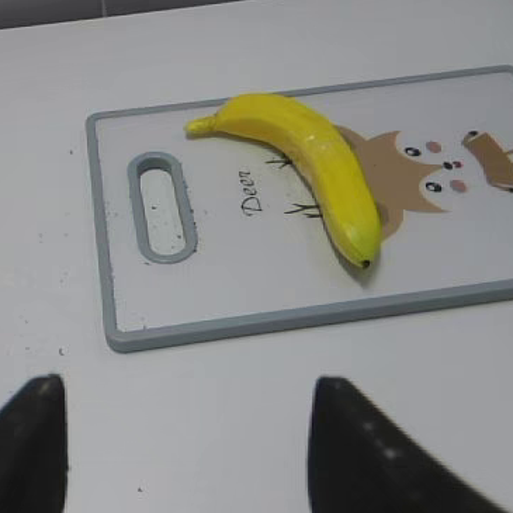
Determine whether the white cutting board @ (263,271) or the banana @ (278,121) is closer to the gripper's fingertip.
The white cutting board
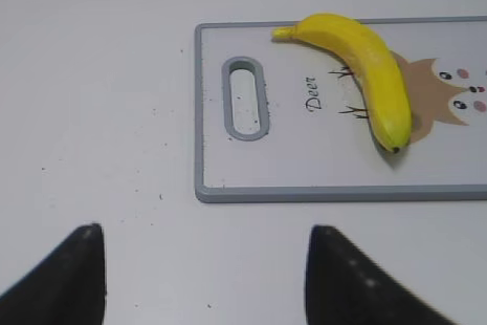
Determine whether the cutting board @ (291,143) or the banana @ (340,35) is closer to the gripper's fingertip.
The cutting board
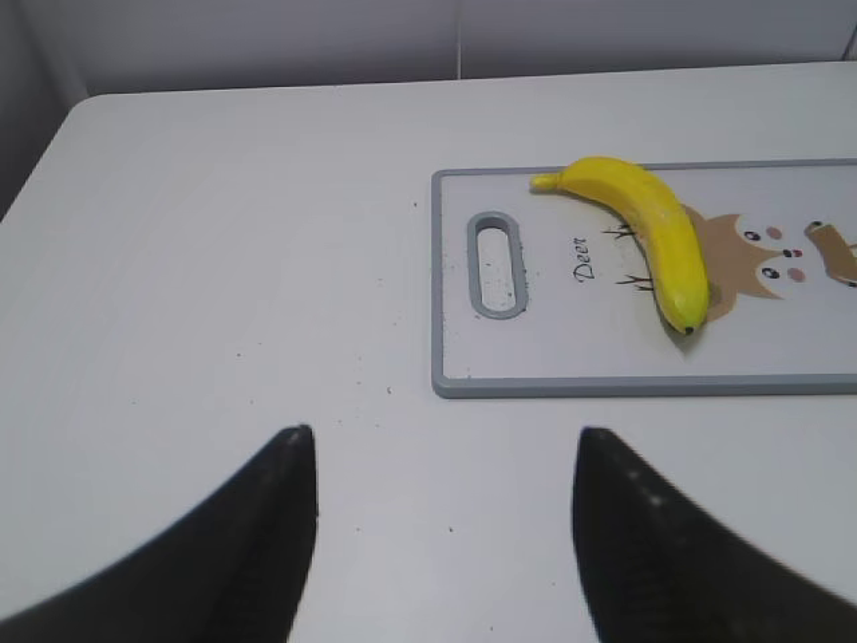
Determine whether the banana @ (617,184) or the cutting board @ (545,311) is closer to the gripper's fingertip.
The cutting board
